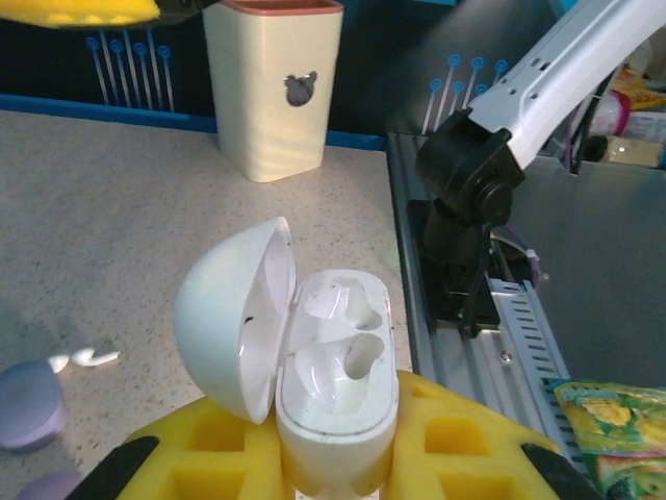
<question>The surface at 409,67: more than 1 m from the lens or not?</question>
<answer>no</answer>
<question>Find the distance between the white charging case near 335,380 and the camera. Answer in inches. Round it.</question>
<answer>Looks like 3 in.</answer>
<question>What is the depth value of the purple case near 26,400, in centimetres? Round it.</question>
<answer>I'd say 26 cm.</answer>
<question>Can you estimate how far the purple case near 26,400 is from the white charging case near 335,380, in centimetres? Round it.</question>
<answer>It comes to 29 cm.</answer>
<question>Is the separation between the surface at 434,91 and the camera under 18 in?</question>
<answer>no</answer>
